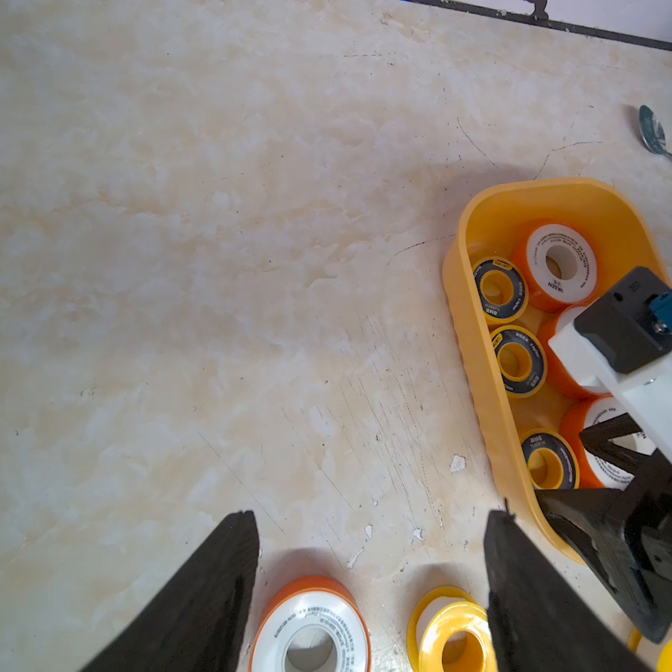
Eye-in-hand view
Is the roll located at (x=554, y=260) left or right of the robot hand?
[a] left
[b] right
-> b
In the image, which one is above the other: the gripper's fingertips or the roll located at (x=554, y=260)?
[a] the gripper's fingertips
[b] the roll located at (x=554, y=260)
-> b
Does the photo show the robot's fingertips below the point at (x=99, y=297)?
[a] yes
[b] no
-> a
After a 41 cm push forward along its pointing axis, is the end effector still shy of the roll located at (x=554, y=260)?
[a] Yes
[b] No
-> b
